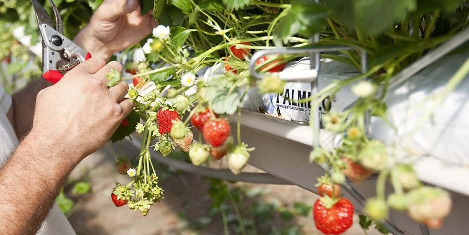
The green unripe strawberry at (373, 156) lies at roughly 53.0 cm from the camera.
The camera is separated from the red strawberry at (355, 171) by 56.6 cm.
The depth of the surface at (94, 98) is 82.3 cm.
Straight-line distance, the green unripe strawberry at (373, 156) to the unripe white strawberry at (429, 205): 5.6 cm.
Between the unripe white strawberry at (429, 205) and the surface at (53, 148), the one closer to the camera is the unripe white strawberry at (429, 205).
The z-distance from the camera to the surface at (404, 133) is 59.1 cm.
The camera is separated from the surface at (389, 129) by 60.1 cm.
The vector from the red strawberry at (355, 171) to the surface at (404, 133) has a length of 6.1 cm.
